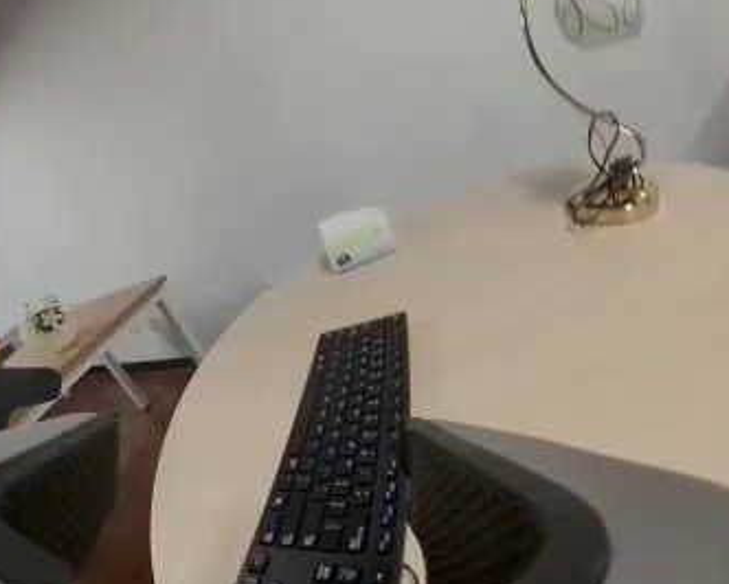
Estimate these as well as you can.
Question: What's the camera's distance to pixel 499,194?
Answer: About 28.7in

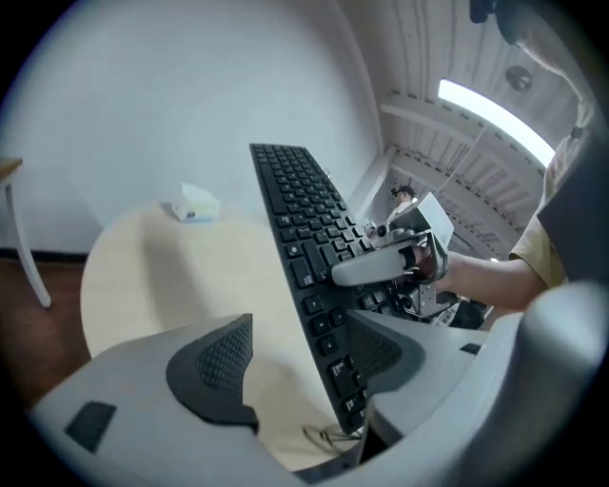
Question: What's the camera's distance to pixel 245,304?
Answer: About 10.3in

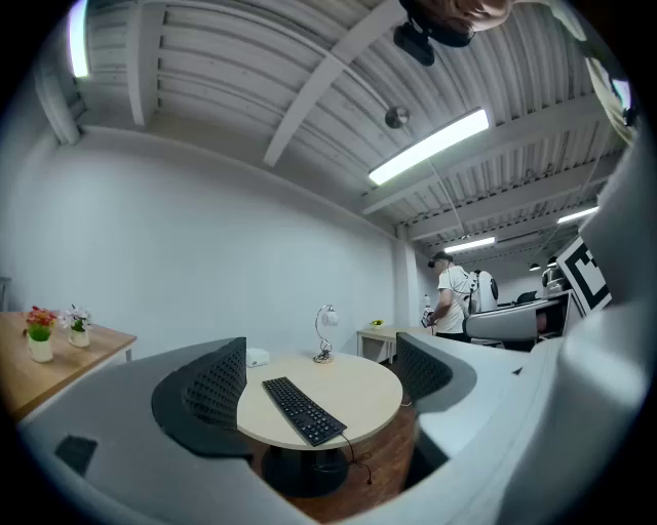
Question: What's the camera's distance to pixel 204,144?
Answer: About 45.4in

